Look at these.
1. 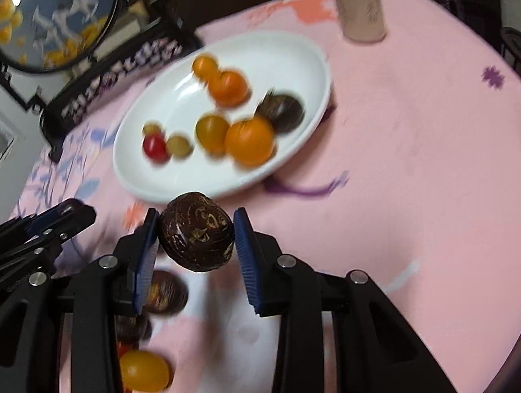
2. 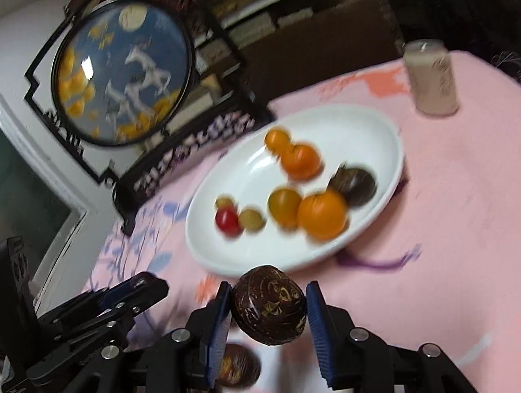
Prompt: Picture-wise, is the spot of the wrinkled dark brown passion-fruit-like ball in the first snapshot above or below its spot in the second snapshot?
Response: above

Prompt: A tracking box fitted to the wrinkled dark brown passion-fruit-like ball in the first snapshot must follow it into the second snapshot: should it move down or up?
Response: down

